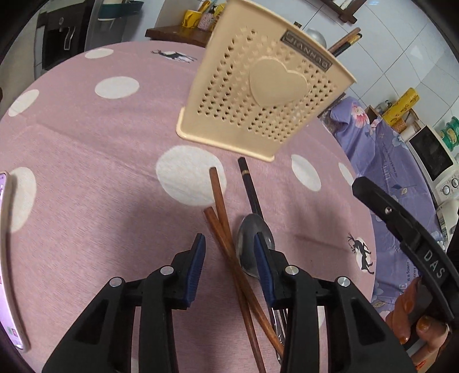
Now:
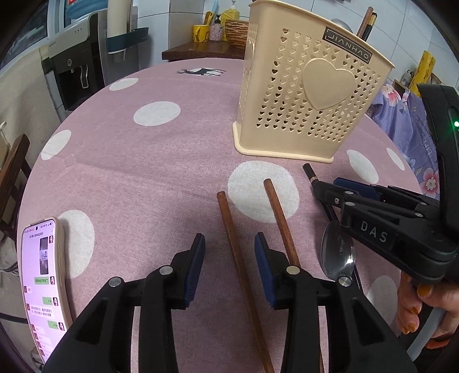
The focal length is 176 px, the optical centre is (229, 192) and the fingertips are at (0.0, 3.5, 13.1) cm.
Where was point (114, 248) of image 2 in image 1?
[49, 207]
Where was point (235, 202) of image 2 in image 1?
[161, 180]
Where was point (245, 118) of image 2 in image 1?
[188, 104]
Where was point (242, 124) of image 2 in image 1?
[185, 109]
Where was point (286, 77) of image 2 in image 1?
[233, 70]
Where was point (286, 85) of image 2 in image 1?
[232, 78]
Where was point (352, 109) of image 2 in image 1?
[299, 113]
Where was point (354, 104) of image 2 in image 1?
[302, 108]
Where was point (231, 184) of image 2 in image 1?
[161, 163]
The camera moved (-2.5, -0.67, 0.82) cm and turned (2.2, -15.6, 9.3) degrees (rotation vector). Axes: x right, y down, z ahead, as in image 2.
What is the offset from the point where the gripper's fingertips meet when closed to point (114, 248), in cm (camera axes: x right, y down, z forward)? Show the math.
Same point in image 1: (49, 207)
Lens distortion: too large to triangulate
Depth ≈ 11.4 cm
Right of the camera ≈ -9.3 cm
Down from the camera ≈ 4.4 cm
Offset = (right, down, depth) − fingertips = (-9.3, 4.4, 11.4) − (0.0, 3.5, 13.1) = (-9.3, 0.9, -1.7) cm
Between the fingers? no
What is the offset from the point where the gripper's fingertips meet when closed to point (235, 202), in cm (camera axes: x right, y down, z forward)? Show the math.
Same point in image 1: (161, 180)
Lens distortion: too large to triangulate
Depth ≈ 15.1 cm
Right of the camera = (x − centre x) × depth ÷ focal length = (235 − 229) × 15.1 ÷ 176 = 0.5 cm
Down from the camera = (y − centre y) × depth ÷ focal length = (202 − 192) × 15.1 ÷ 176 = 0.9 cm
Offset = (right, down, depth) − fingertips = (0.5, 0.9, 15.1) − (0.0, 3.5, 13.1) = (0.5, -2.6, 2.0) cm
Between the fingers? no
